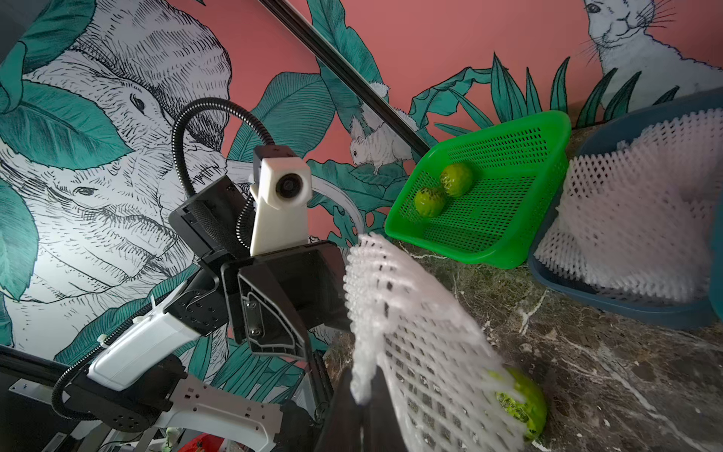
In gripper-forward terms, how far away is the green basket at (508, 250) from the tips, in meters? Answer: About 0.262 meters
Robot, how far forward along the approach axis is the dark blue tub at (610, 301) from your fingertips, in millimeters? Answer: About 135 millimeters
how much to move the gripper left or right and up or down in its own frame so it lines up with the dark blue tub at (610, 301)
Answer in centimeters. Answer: Right: 24.9 centimeters; down: 8.1 centimeters
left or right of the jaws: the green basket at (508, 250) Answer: Right
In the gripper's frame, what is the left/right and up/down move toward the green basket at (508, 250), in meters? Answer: Right: 0.219 meters; down: 0.101 meters
